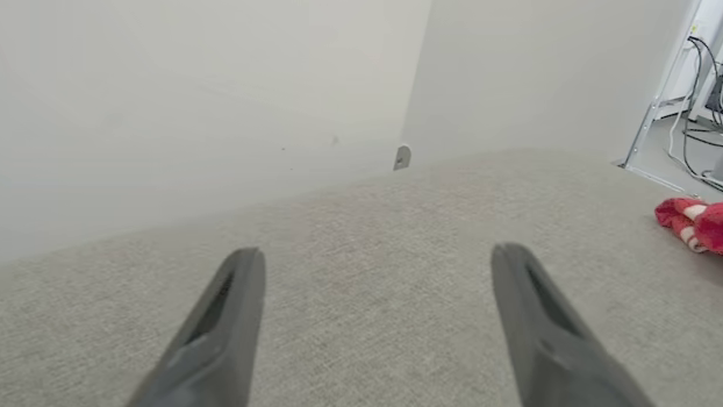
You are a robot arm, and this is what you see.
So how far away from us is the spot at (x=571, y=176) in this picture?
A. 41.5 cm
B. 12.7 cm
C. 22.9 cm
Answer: A.
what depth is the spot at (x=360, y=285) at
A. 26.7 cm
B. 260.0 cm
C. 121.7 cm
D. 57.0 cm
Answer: A.
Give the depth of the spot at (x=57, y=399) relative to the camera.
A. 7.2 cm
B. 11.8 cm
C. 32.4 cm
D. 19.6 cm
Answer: D.
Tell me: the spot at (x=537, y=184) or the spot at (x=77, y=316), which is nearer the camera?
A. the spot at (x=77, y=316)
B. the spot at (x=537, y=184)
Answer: A.
